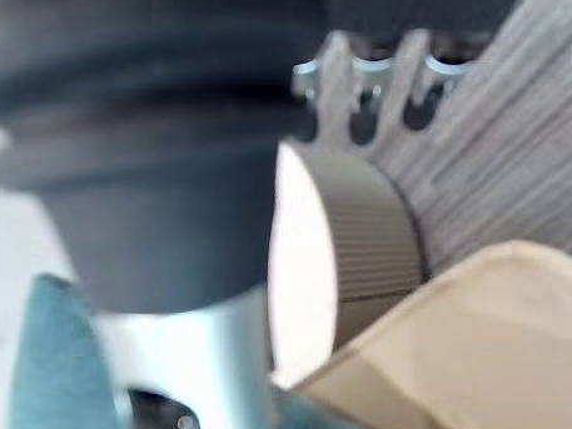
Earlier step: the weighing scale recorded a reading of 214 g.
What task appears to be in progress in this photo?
Unclear; possibly handling objects
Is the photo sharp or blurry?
Blurry
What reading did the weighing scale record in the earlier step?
The weighing scale recorded a reading of 214 g.
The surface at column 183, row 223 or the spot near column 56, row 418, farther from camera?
spot near column 56, row 418
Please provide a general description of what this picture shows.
The picture is a blurry close-up showing a large dark object, a pale object with a ribbed side, a beige object in the lower right, and a grey streaked surface with finger-like strips at the top.
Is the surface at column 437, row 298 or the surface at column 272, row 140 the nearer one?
surface at column 272, row 140
